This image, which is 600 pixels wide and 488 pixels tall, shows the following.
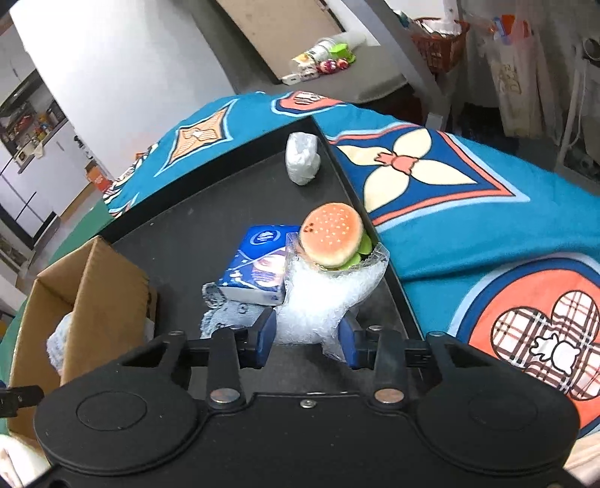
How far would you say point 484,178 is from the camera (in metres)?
0.22

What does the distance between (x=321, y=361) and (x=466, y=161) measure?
0.23 metres

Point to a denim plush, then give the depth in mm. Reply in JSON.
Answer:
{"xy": [225, 312], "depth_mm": 207}

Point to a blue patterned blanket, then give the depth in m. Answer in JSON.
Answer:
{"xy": [469, 210], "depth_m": 0.209}

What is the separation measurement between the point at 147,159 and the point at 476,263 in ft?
2.07

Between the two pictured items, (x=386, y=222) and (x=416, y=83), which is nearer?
(x=386, y=222)

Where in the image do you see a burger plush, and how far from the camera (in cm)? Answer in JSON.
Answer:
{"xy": [332, 235], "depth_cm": 20.4}

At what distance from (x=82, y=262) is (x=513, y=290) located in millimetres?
382

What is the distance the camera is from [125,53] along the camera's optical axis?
0.97m

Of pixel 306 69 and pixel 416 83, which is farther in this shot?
pixel 306 69

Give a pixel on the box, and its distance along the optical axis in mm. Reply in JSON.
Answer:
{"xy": [94, 285], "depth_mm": 178}

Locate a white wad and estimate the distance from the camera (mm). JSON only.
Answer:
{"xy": [302, 160], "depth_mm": 261}

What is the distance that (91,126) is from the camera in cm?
105.9

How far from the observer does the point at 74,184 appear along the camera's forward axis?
6.260ft

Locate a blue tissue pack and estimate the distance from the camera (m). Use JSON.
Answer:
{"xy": [259, 268], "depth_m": 0.206}

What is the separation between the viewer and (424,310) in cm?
18.3

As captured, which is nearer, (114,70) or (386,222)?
(386,222)

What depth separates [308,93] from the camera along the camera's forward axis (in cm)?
46.7

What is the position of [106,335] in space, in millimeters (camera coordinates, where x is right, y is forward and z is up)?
(-160, 171, -70)

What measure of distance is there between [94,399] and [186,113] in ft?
5.62

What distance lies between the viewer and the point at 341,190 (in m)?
0.27

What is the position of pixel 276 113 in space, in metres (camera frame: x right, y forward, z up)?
(-0.053, 0.432, 0.223)

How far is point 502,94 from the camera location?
406 millimetres
